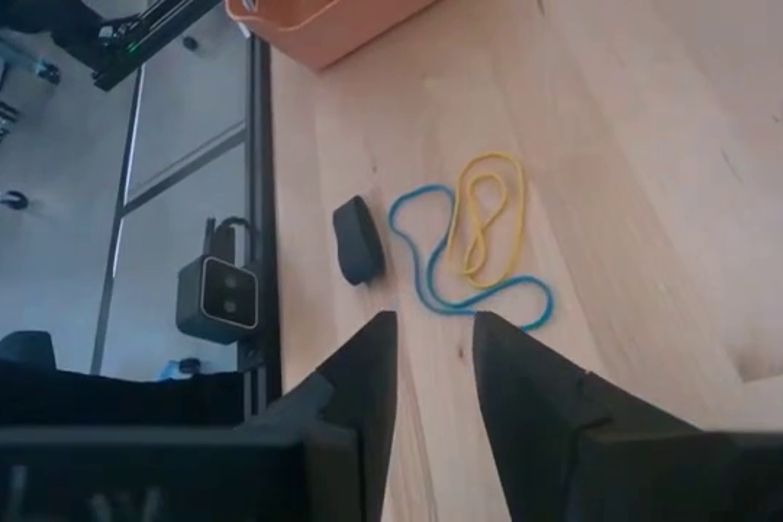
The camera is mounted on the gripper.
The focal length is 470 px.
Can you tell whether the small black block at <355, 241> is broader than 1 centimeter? Yes
